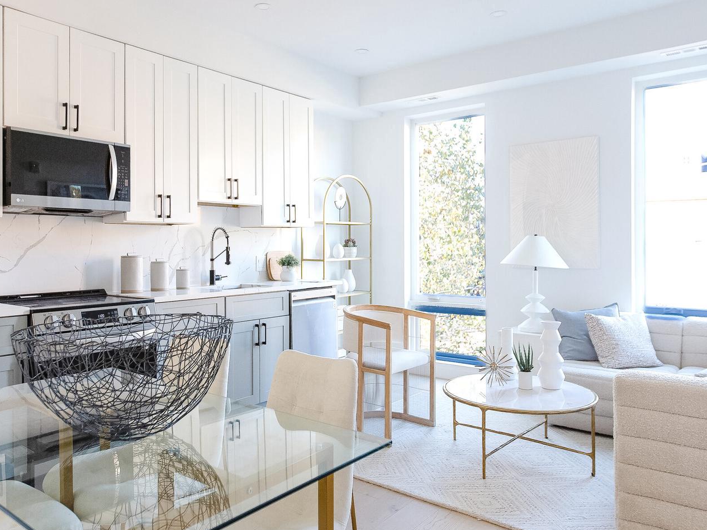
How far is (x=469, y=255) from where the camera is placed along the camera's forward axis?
5.41 metres

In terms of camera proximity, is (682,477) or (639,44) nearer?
(682,477)

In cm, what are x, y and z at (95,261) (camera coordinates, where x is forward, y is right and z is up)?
(369, -163, 2)

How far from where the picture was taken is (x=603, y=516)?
2.74 m

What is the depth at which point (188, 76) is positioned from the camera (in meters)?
3.90

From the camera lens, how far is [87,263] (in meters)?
3.64

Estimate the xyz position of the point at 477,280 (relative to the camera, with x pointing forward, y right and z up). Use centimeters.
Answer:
(537, 111, -14)

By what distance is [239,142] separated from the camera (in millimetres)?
4272

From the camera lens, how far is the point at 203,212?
174 inches

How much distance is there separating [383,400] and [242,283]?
1.46 meters

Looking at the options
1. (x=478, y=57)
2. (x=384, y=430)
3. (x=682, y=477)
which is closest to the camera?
(x=682, y=477)

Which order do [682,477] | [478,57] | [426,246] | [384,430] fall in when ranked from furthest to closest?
[426,246], [478,57], [384,430], [682,477]

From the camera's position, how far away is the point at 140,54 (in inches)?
142

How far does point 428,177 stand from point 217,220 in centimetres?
214

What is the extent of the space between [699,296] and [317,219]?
10.1 feet

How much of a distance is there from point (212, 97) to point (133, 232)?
107cm

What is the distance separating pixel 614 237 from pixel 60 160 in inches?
150

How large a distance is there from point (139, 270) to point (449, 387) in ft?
6.68

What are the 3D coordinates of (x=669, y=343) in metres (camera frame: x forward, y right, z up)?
(4.08, 2.13, -0.53)

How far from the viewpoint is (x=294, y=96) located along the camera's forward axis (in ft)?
15.7

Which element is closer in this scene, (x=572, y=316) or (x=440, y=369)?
(x=572, y=316)

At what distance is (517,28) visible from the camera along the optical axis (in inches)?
170

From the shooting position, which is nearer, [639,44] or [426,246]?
[639,44]
